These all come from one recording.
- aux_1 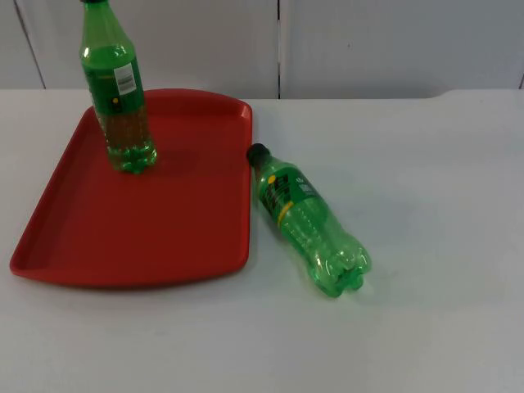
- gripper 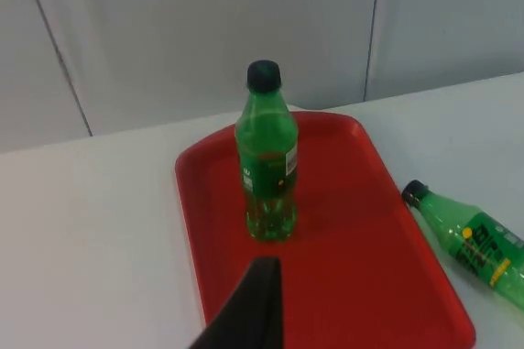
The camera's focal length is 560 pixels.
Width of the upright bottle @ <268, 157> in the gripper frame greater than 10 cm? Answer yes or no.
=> no
